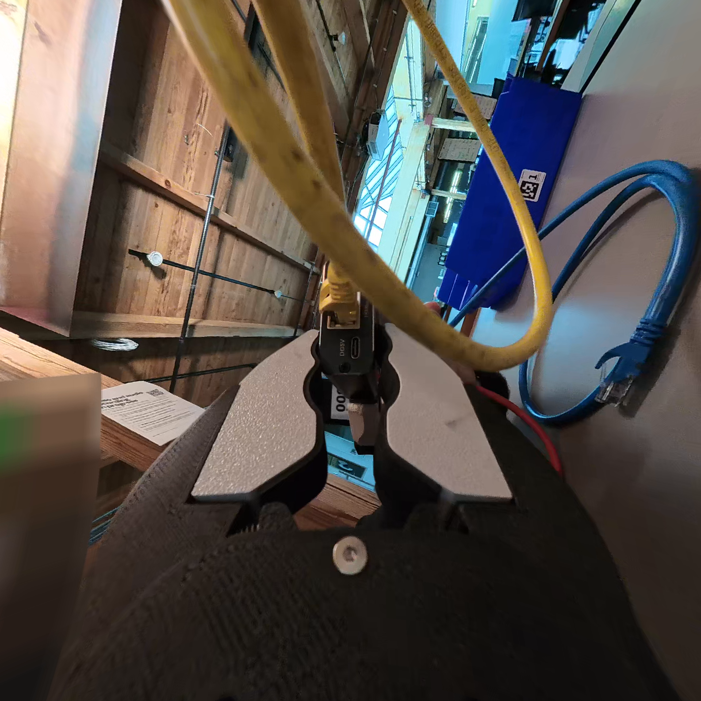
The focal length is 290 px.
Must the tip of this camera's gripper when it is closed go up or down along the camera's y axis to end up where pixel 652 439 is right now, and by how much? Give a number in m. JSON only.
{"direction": "down", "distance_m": 0.042}

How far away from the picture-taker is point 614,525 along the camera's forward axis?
0.118 metres

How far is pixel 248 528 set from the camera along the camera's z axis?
6.4 centimetres

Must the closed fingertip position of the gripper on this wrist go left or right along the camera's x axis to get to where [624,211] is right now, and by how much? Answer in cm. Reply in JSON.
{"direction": "right", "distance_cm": 17.8}

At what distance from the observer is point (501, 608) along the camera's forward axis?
44mm

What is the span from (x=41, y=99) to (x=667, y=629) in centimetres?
233.8

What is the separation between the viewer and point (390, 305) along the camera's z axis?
64 millimetres

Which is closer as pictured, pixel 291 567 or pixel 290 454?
pixel 291 567

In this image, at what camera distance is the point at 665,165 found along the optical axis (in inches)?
5.86

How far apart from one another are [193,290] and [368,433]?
305.7 cm

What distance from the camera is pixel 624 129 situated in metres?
0.232

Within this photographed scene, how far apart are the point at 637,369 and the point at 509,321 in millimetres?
278

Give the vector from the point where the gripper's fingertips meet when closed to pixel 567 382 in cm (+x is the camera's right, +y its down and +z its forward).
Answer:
(14.1, 2.9, 4.7)

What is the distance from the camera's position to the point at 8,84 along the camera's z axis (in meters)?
1.312

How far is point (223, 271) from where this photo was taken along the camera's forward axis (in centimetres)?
370.0

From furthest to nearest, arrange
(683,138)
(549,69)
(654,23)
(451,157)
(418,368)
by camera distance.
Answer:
1. (549,69)
2. (451,157)
3. (654,23)
4. (683,138)
5. (418,368)

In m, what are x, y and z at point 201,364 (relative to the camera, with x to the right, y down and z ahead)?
(-1.943, 0.184, 3.842)

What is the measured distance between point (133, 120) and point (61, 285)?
183.3cm

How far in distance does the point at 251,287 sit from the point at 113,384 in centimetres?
328.3

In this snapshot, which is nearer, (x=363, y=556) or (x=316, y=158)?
(x=363, y=556)

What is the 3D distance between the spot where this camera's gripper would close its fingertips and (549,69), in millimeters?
5353

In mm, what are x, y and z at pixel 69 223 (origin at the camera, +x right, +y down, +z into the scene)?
(-1265, -571, 1324)

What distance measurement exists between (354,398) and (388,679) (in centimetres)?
10.7

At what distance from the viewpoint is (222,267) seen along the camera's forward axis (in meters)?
3.661

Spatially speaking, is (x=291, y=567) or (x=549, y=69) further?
(x=549, y=69)

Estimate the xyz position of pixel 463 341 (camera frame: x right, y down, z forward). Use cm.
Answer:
(2.9, -0.2, 7.5)

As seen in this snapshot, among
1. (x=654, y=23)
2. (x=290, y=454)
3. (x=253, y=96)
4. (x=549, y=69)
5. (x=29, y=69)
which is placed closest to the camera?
(x=253, y=96)
